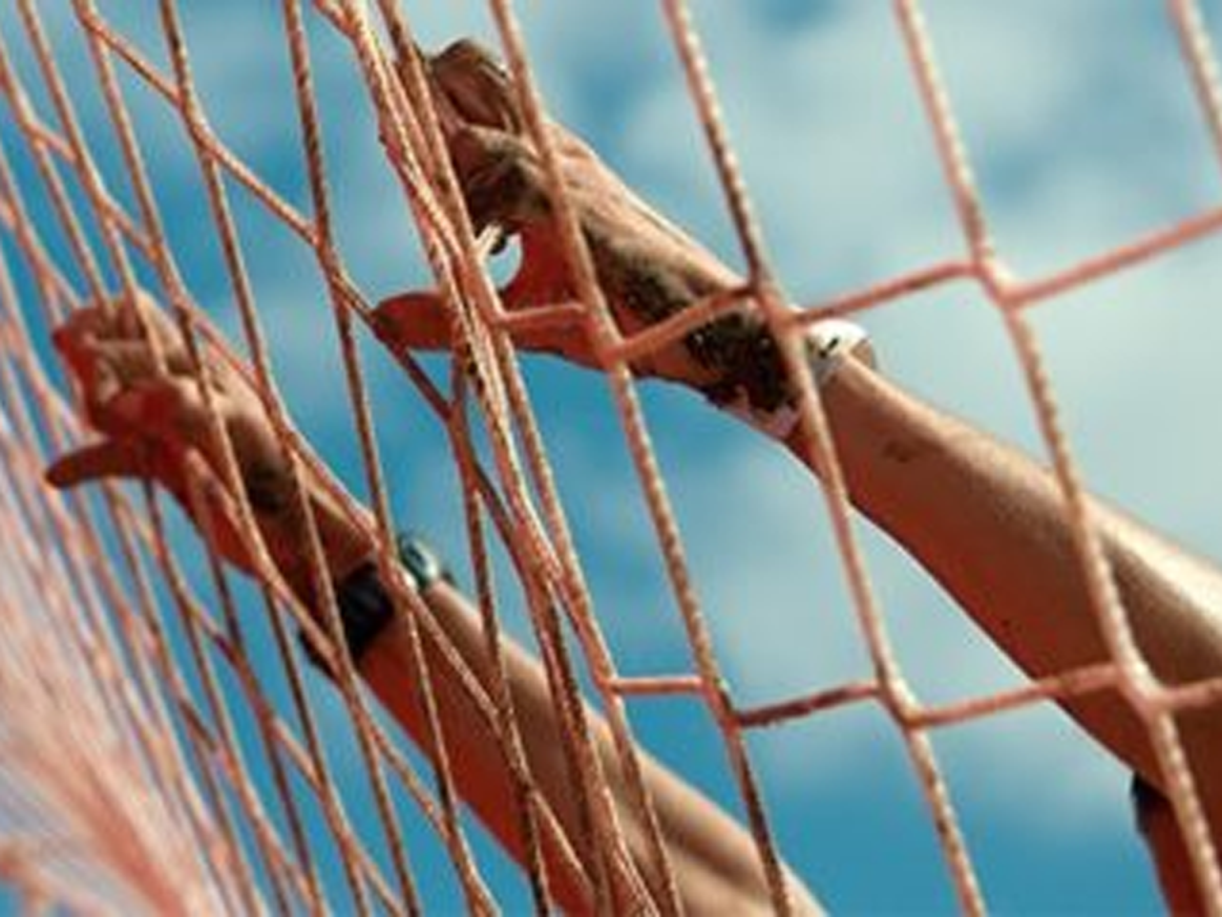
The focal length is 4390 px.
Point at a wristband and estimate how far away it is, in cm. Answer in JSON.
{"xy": [375, 597], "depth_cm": 216.7}
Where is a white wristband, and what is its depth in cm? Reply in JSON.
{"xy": [820, 365], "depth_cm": 168.5}
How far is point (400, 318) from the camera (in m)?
1.719
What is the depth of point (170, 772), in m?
2.218
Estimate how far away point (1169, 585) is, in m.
1.628
